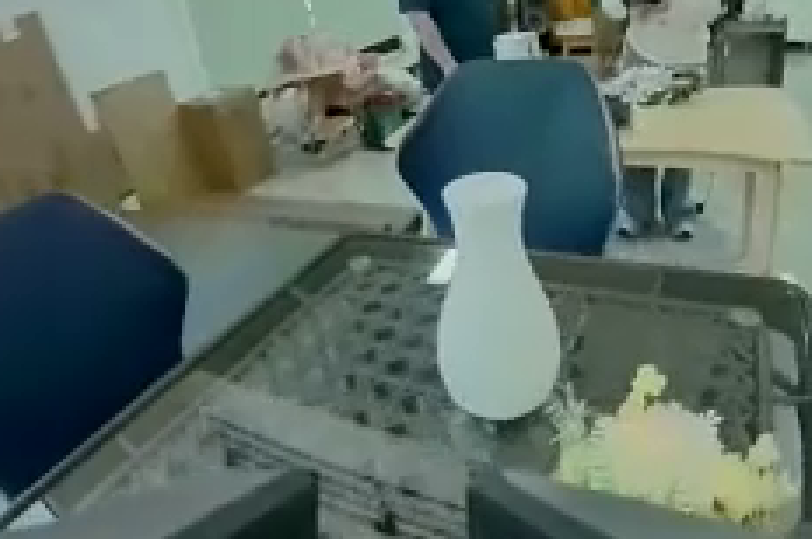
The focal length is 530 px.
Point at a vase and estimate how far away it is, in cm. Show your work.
Position in the image: (488, 302)
Edge pixels: (446, 297), (547, 297)
Apparent span = 547 - 446 = 101 px
True span ~ 7.9 cm
Distance from the camera = focal length * true span / apparent span = 530 * 7.9 / 101 = 41.5 cm
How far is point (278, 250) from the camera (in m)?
2.450
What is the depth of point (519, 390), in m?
0.413
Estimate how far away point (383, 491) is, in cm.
41.2
